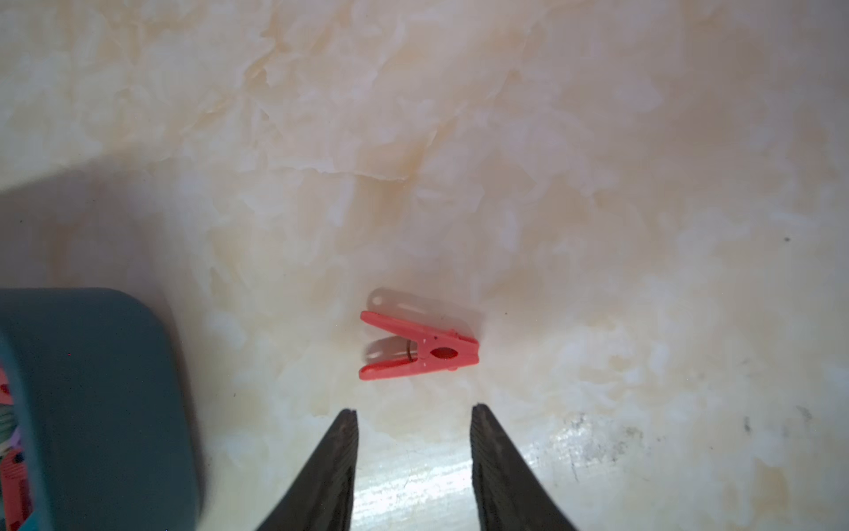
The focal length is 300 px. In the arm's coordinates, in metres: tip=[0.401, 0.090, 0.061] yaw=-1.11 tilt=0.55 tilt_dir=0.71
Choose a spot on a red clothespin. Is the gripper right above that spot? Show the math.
Red clothespin: at (423, 352)
Where the gripper would land: (432, 375)
Gap right in the picture: about -0.003 m
Gap up in the picture: about 0.014 m
Picture right, in the arm's axes = (cos(yaw), sin(yaw)) = (cos(-1.11), sin(-1.11)) = (0.445, -0.896)
Picture up, in the arm's axes = (-sin(yaw), cos(yaw)) = (0.896, 0.445)
Move = gap right * picture right + gap up * picture up = -0.003 * (0.445, -0.896) + 0.014 * (0.896, 0.445) = (0.011, 0.009) m
New position = tip + move = (0.401, 0.090) + (0.011, 0.009) = (0.412, 0.099) m
Distance to move = sqrt(0.011^2 + 0.009^2) = 0.014 m
Lined up (within 0.02 m)? 0.014 < 0.02, so yes
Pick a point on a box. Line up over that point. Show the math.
Box: at (92, 368)
Where the gripper would land: (432, 375)
Gap right in the picture: about -0.128 m
Gap up in the picture: about 0.010 m
Picture right, in the arm's axes = (cos(yaw), sin(yaw)) = (cos(-1.11), sin(-1.11)) = (0.445, -0.896)
Picture up, in the arm's axes = (-sin(yaw), cos(yaw)) = (0.896, 0.445)
Move = gap right * picture right + gap up * picture up = -0.128 * (0.445, -0.896) + 0.010 * (0.896, 0.445) = (-0.048, 0.119) m
New position = tip + move = (0.401, 0.090) + (-0.048, 0.119) = (0.353, 0.209) m
Distance to move = sqrt((-0.048)^2 + 0.119^2) = 0.128 m
Lined up before the move (within 0.02 m)? 0.128 >= 0.02, so no
